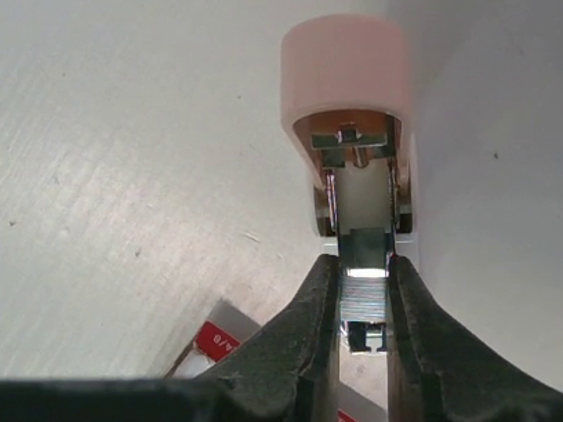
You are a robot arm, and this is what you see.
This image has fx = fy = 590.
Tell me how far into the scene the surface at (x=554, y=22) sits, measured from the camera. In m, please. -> 0.144 m
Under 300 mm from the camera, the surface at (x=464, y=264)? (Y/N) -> Y
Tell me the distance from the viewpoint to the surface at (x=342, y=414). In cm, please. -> 18.0 cm
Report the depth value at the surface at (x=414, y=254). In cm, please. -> 16.7 cm
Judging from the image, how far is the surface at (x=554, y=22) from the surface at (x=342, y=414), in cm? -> 12.7 cm
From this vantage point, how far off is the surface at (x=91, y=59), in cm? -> 16.8 cm
